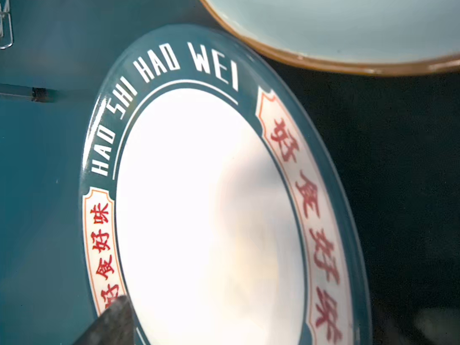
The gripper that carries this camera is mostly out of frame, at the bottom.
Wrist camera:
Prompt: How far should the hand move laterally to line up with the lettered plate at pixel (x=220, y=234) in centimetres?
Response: Left 0.8 centimetres

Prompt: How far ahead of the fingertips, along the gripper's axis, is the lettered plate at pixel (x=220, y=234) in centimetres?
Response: 3.8 centimetres

